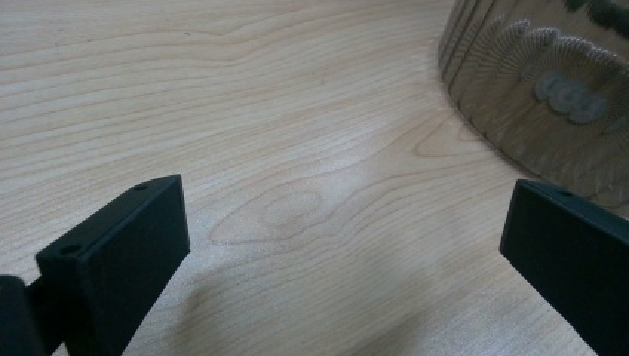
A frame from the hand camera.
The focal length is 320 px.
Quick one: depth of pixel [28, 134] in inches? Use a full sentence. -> In this image, the depth of pixel [28, 134] is roughly 5.1 inches.
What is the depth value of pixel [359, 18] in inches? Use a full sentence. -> The camera is separated from pixel [359, 18] by 8.5 inches.
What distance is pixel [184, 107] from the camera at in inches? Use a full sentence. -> The camera is separated from pixel [184, 107] by 5.9 inches.
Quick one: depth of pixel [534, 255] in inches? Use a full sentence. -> The range from the camera to pixel [534, 255] is 3.2 inches.
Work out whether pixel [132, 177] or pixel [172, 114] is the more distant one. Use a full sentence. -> Seen from the camera, of pixel [132, 177] and pixel [172, 114] the further one is pixel [172, 114].
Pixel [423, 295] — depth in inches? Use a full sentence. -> Measured from the camera, pixel [423, 295] is 4.4 inches away.
